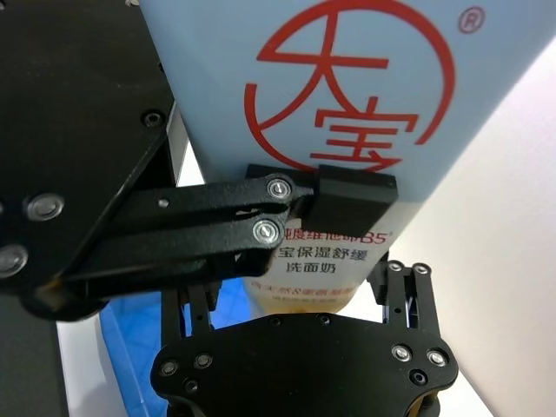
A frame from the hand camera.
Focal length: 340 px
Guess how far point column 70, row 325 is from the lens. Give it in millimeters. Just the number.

378

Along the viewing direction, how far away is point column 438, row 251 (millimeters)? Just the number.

515

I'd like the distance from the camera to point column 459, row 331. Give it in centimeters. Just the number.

50.3

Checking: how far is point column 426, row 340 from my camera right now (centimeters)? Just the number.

11.1

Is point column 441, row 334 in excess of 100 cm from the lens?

No

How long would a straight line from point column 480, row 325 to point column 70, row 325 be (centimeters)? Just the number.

52.6

